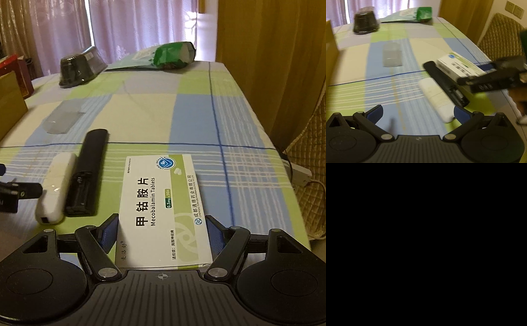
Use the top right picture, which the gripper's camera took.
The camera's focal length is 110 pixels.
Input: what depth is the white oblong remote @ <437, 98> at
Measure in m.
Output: ~0.215 m.
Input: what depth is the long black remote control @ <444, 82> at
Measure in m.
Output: ~0.249 m.
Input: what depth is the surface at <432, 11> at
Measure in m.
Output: ~0.469 m.
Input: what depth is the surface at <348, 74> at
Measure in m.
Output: ~0.231 m.
